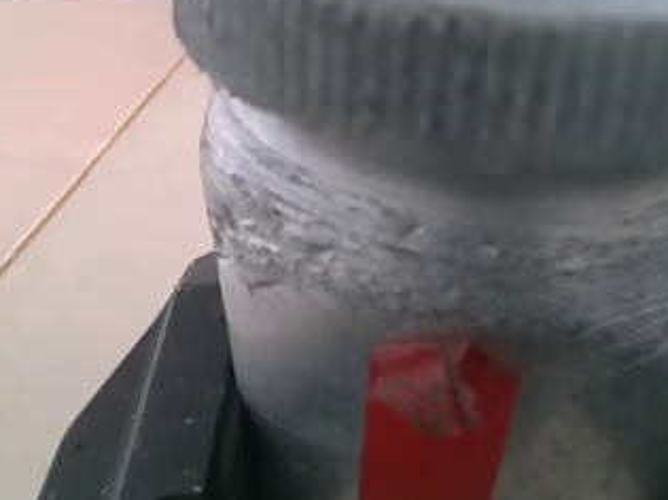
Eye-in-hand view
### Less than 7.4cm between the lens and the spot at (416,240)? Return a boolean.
True

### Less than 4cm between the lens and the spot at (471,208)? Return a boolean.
False

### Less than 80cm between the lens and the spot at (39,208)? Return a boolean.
True

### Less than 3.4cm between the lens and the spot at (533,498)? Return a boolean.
False

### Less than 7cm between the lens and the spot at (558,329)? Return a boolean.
True

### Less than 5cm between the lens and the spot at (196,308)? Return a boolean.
False

